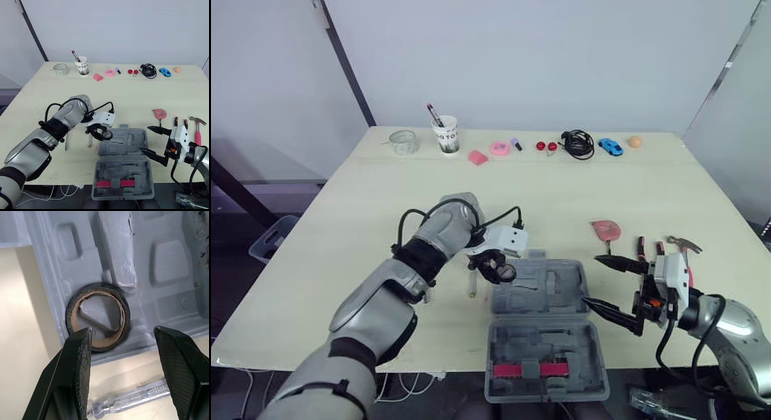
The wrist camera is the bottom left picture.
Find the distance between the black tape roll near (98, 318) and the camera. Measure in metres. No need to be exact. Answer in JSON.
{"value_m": 0.11}
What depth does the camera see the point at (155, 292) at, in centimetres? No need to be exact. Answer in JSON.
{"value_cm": 12}
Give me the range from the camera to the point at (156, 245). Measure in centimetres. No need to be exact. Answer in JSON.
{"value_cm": 11}
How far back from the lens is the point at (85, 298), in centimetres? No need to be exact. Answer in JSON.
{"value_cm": 11}
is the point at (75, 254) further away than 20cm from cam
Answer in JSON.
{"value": false}
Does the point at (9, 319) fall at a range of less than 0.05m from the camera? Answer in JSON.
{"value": false}
